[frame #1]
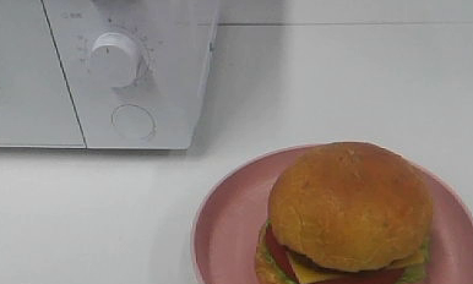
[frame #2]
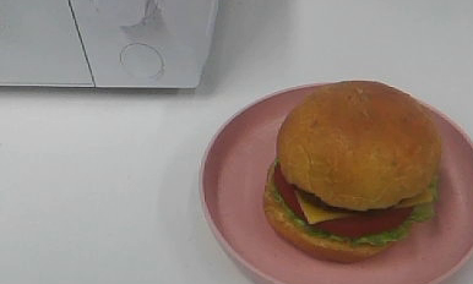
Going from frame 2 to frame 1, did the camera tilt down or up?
up
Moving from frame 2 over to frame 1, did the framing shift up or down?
up
